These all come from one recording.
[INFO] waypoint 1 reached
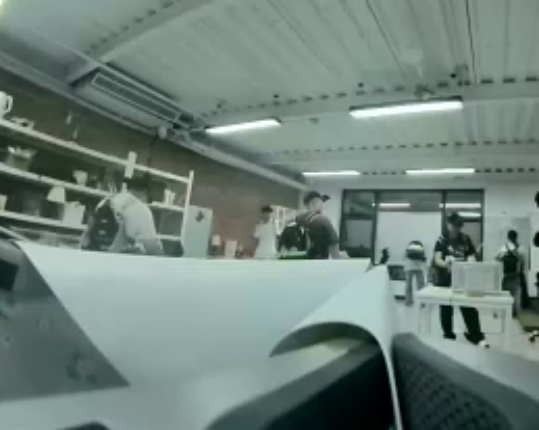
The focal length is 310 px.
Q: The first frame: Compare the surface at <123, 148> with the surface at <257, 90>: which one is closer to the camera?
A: The surface at <257, 90>
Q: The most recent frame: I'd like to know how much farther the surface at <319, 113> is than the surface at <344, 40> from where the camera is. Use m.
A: Approximately 1.23 m
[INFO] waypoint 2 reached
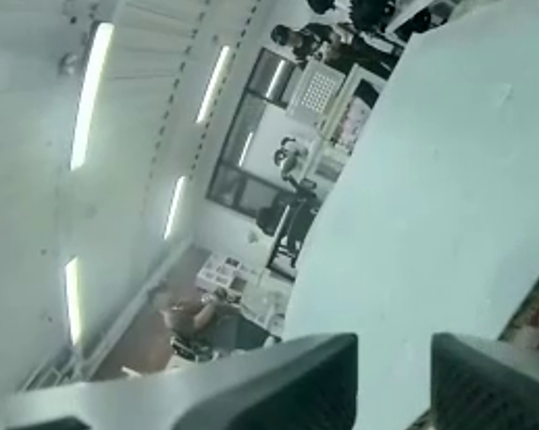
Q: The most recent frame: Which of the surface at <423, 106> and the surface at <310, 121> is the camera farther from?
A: The surface at <310, 121>
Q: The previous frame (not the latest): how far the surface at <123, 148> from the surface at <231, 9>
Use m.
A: Approximately 3.04 m
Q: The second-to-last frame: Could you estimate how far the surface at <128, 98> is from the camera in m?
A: Approximately 4.21 m
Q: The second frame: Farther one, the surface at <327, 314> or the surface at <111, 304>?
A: The surface at <111, 304>
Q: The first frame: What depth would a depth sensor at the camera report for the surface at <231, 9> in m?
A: Approximately 2.45 m
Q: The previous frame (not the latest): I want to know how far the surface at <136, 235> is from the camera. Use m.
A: Approximately 2.57 m
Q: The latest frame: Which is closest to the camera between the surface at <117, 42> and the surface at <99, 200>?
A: The surface at <117, 42>
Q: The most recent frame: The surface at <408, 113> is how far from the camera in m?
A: Approximately 0.43 m
